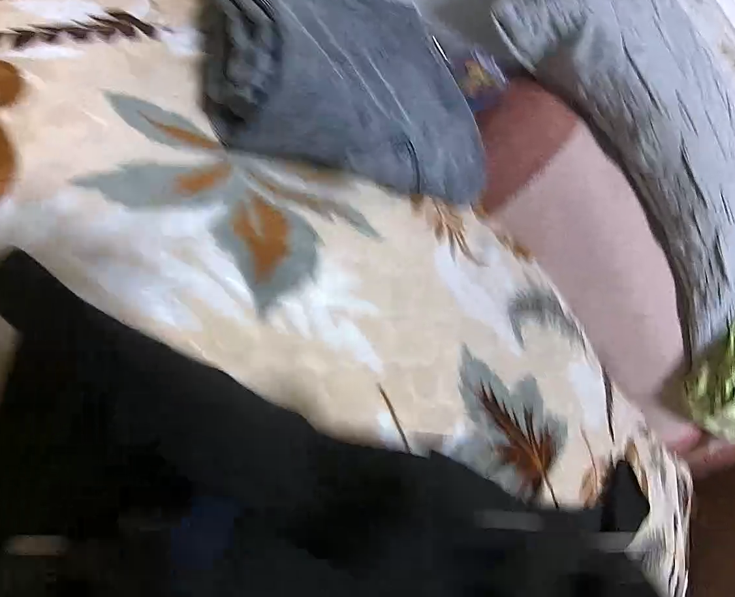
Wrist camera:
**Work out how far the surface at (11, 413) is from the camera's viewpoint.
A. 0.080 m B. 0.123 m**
A. 0.080 m

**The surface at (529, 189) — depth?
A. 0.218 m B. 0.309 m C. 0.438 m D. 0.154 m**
C. 0.438 m

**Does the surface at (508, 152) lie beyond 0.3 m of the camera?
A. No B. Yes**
B. Yes

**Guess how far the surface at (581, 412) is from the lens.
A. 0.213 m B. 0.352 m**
B. 0.352 m

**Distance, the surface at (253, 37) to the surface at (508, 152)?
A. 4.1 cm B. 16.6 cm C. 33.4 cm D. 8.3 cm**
C. 33.4 cm

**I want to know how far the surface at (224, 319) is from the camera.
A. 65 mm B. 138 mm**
B. 138 mm

